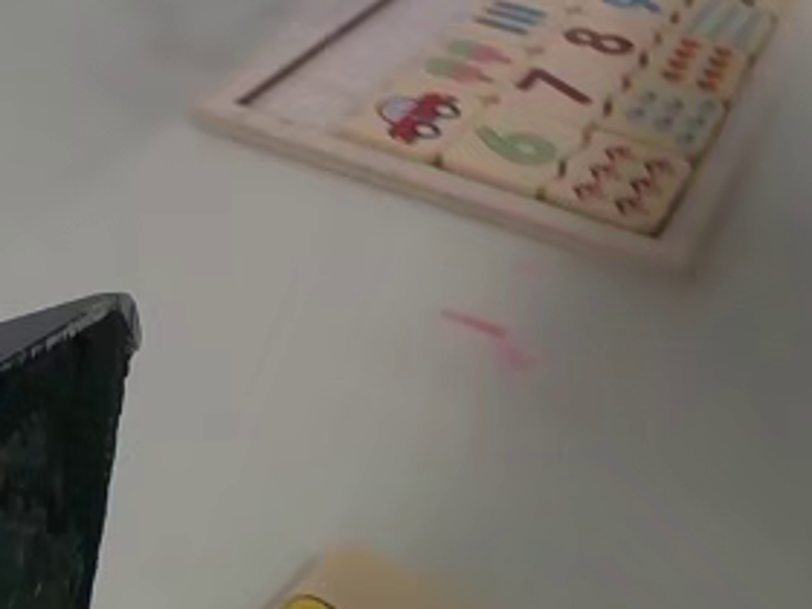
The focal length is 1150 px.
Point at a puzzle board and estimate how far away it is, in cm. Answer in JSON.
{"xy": [564, 85], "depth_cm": 31.2}
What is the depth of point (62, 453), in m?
0.09
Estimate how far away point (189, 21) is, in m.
0.33
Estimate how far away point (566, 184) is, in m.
0.27
